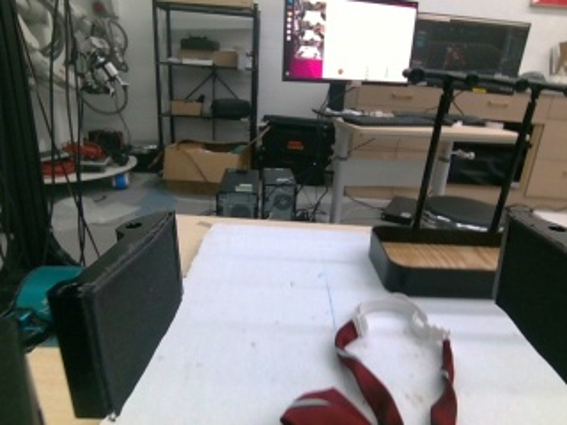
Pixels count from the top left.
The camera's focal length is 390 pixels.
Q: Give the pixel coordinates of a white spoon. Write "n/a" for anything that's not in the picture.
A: n/a
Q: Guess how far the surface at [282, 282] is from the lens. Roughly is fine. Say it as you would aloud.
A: Thirty-six centimetres
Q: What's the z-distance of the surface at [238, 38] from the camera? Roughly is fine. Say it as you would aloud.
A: Two hundred ninety-nine centimetres
